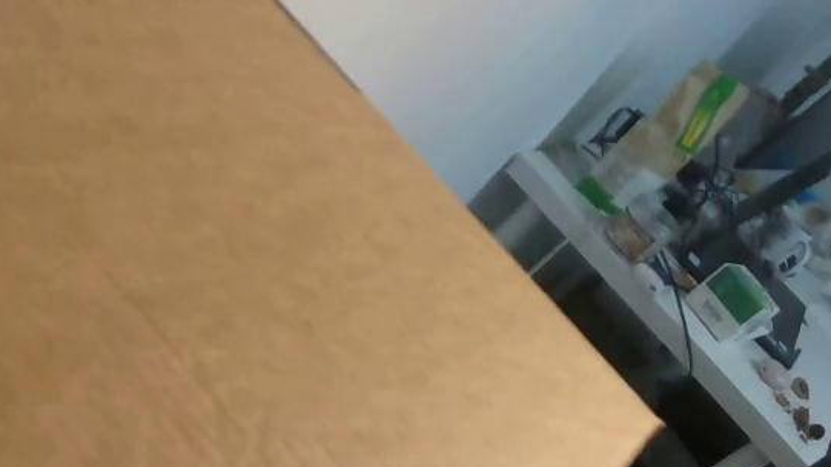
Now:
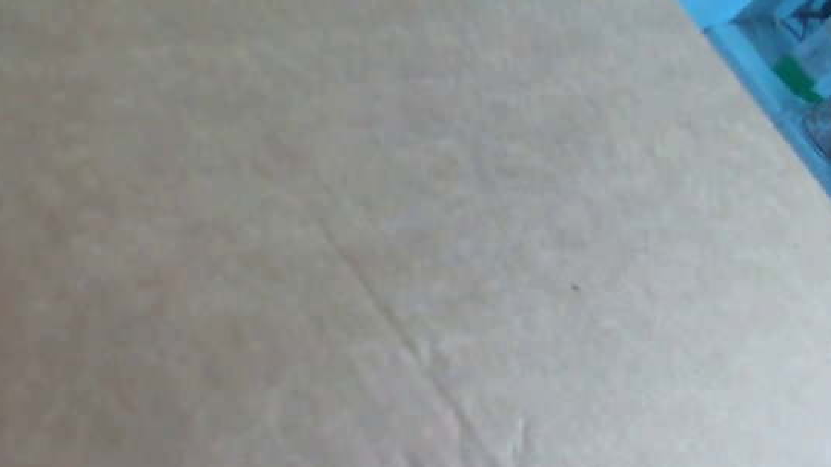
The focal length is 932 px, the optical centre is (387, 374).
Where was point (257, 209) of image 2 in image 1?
[62, 268]
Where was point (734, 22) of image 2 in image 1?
[540, 149]
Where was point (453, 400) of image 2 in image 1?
[211, 389]
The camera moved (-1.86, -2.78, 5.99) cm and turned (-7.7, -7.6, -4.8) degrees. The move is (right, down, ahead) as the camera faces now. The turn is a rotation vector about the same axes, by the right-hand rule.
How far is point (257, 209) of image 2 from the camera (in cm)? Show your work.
Same point in image 1: (62, 268)
Lens distortion: small
With the camera's turn undone = (62, 268) rotated by (7.7, 7.6, 4.8) degrees = (204, 123)
Disparity in y = 123 - 209 = -86 px
Pixels from centre = 123 - 374 = -251 px
Depth = (focal length * move down - pixels from centre * move ahead) / disparity = (932 * (-2.78) - (-251) * 5.99) / (-86) = (-2590.96 - (-1503.49)) / (-86) = -1087.47 / (-86) = 12.6 cm
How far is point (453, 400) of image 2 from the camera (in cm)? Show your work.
Same point in image 1: (211, 389)
Lens distortion: small
With the camera's turn undone = (211, 389) rotated by (7.7, 7.6, 4.8) degrees = (340, 254)
Disparity in y = 254 - 400 = -146 px
Pixels from centre = 254 - 374 = -120 px
Depth = (focal length * move down - pixels from centre * move ahead) / disparity = (932 * (-2.78) - (-120) * 5.99) / (-146) = (-2590.96 - (-718.8)) / (-146) = -1872.16 / (-146) = 12.8 cm
